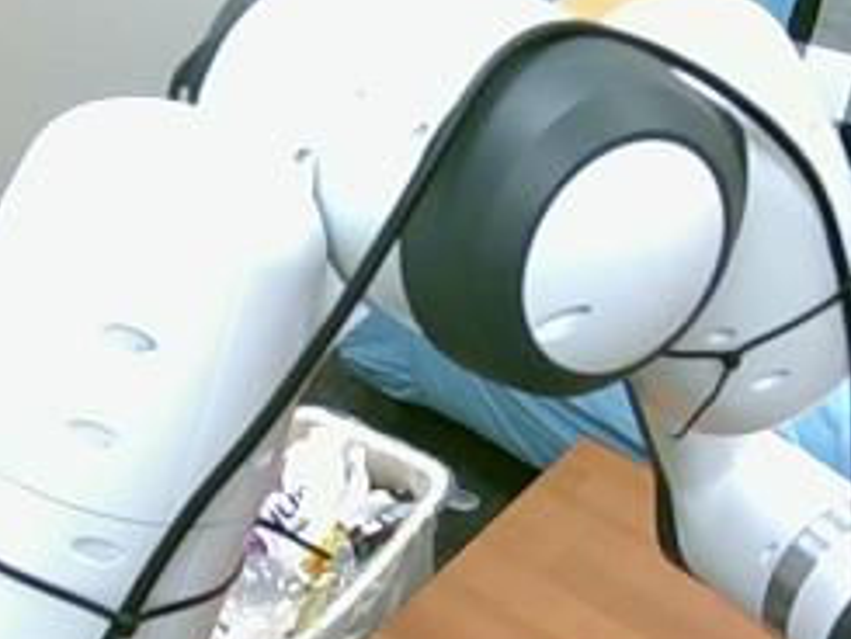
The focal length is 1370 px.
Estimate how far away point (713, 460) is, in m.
0.745
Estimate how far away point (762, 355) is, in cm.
52.7
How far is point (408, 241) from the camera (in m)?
0.390
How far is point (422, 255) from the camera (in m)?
0.387
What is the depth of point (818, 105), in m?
0.488
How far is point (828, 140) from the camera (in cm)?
49.4
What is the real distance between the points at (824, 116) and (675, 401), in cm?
13.2
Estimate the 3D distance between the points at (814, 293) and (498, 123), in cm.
19.1
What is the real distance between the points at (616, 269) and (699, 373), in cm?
16.8
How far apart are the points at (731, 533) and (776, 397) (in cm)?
21.2
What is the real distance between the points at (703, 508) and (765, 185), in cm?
30.5
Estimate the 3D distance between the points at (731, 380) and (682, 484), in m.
0.216
